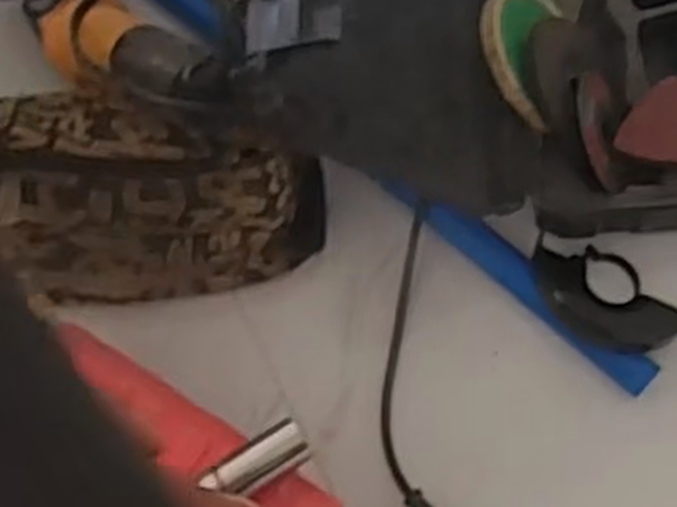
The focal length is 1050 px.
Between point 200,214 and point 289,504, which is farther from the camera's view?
point 200,214

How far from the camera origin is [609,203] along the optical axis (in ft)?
2.623

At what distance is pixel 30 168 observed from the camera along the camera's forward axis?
32.26 inches

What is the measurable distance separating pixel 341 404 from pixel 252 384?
6.9 cm

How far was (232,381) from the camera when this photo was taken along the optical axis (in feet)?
2.714

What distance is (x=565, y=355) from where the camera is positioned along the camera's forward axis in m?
0.792

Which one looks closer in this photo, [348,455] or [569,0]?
[348,455]

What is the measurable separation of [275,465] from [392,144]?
22.6 centimetres

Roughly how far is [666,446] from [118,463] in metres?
0.587

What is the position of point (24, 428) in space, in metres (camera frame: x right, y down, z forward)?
(-0.070, 0.040, 0.259)

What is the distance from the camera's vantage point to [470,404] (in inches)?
31.18

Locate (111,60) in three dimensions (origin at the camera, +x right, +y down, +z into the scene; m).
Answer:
(-0.165, -0.144, 0.811)

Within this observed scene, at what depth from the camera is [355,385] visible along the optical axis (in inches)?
32.18

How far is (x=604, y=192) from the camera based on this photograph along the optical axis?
79.8 centimetres

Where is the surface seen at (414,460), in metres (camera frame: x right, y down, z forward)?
(0.058, 0.152, 0.789)

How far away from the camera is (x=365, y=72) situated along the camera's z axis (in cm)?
74.6

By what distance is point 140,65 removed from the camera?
771 mm

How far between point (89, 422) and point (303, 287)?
22.82 inches

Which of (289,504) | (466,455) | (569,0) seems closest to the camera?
(289,504)

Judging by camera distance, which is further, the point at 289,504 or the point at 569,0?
the point at 569,0

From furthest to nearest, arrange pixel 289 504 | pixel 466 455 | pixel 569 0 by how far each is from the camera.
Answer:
pixel 569 0
pixel 466 455
pixel 289 504

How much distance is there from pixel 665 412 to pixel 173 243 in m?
0.388

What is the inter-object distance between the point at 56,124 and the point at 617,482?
0.496 metres
